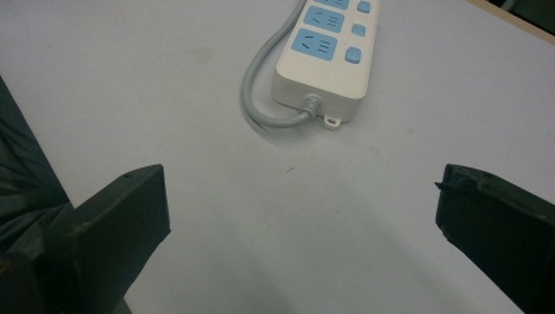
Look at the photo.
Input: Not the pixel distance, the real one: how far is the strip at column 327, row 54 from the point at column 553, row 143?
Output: 8.4 in
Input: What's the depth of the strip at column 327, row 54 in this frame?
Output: 9.0 in
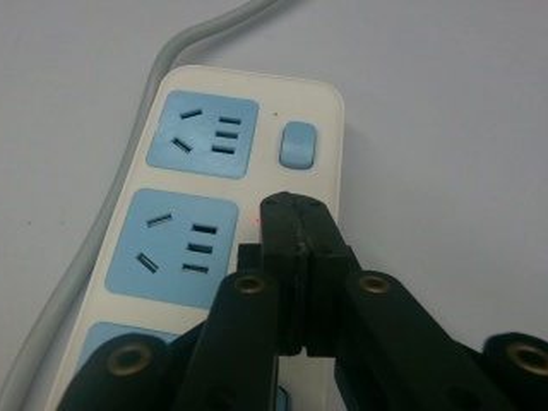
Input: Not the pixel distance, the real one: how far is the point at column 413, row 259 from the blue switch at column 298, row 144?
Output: 2.4 in
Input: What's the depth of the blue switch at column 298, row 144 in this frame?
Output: 4.9 in
